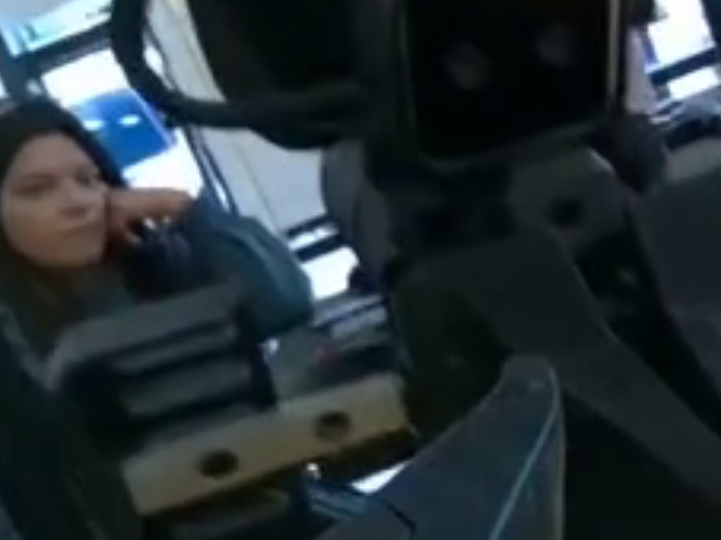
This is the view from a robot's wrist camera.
Not the pixel distance, the real one: how far is point x=176, y=439 from point x=198, y=338? [m] Leave out the unit.
0.019
Is point x=268, y=39 at less than 0.15 metres from the camera?
no
Of point x=55, y=481 and point x=462, y=36, is the latter farther from the camera?
no
Need depth of point x=176, y=439 from the camera. [m] Leave out the unit.
0.189
How do point x=122, y=239 and point x=646, y=385 compare, which is closer to the camera?
point x=646, y=385
Give the depth of point x=198, y=338 relative to the camera. [m] Leave out the unit.
0.185
